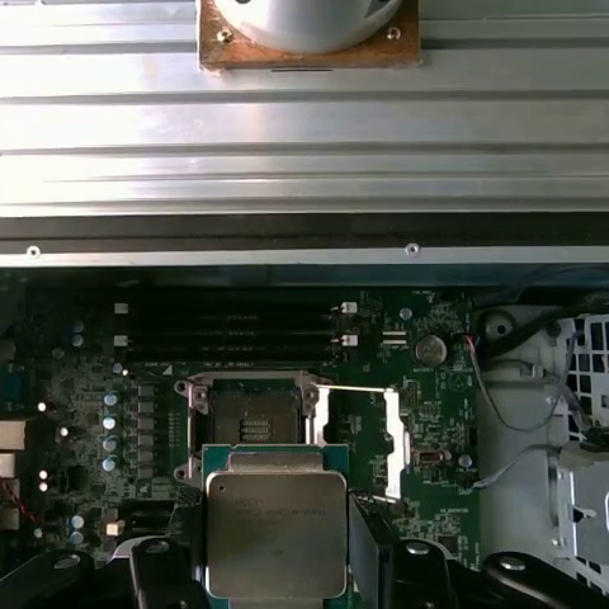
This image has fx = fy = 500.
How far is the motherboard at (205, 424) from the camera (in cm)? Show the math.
Physical span: about 28.1 cm
Opposite edges: (29, 422), (474, 428)
Span in the image = sqrt((474 - 29)^2 + (428 - 422)^2) = 445 px
Distance from the camera = focal length * physical span / span in the image = 500 * 28.1 / 445 = 31.6 cm
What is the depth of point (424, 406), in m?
0.322
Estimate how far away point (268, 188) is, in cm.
35.1
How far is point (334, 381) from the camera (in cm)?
32.4
